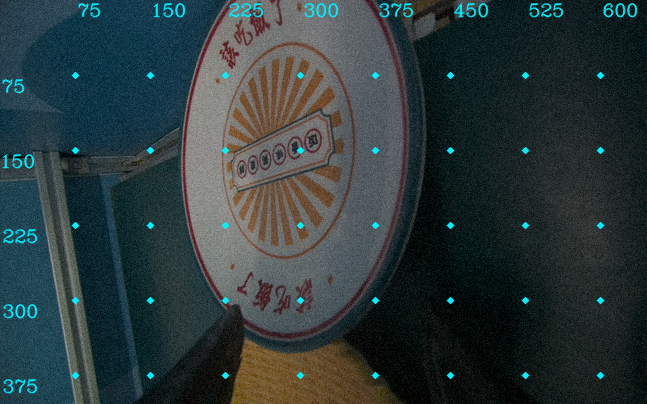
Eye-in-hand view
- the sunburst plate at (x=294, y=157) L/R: Left.
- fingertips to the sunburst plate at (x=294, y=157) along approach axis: 6 centimeters.
